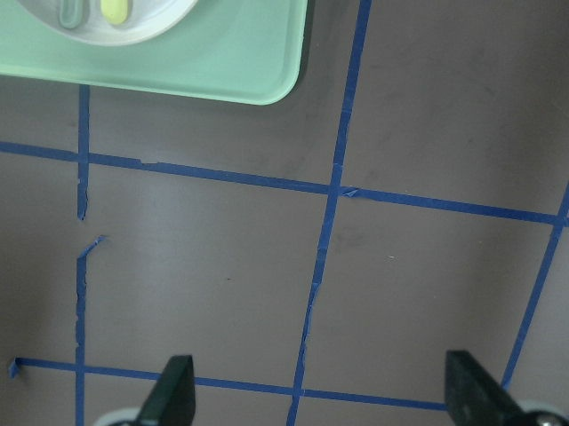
Is the plate at (151, 18) beyond where the jaws end up after a 4 inches advance along their pointing direction? (yes/no)
=> yes
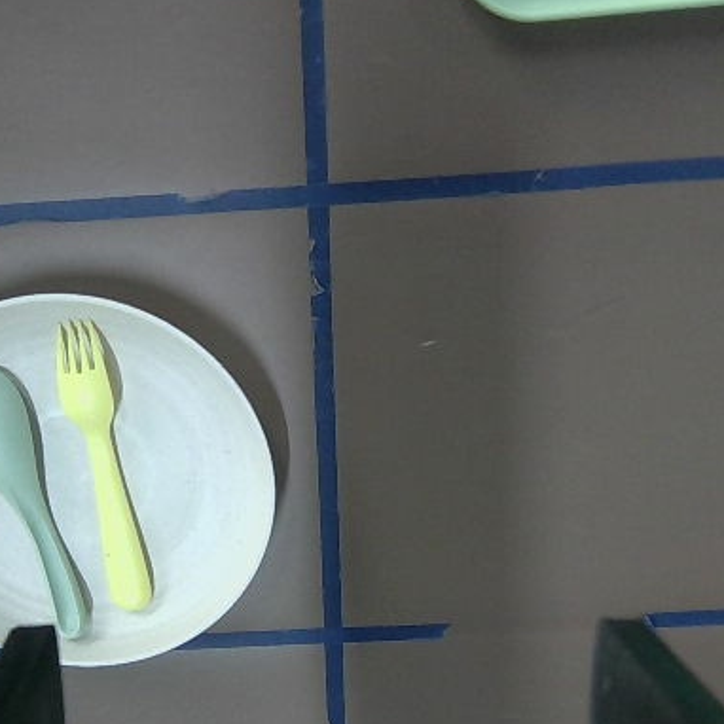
Is the plate at (190, 434) beyond where the jaws end up after a 5.4 inches advance along their pointing direction? (yes/no)
=> yes
